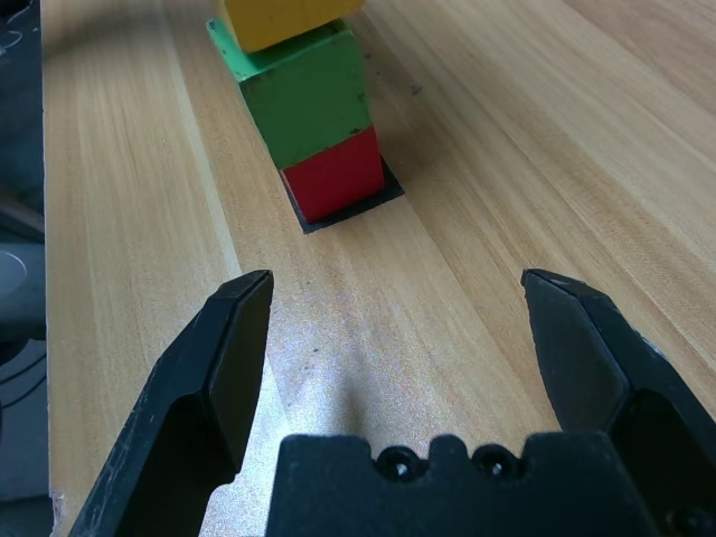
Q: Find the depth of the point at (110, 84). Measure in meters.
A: Close to 0.283 meters.
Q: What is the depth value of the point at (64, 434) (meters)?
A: Around 0.167 meters.
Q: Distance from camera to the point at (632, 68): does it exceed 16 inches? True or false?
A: false
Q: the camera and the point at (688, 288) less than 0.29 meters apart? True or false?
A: true
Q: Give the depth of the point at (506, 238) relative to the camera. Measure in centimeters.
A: Estimated at 17.9 centimeters.
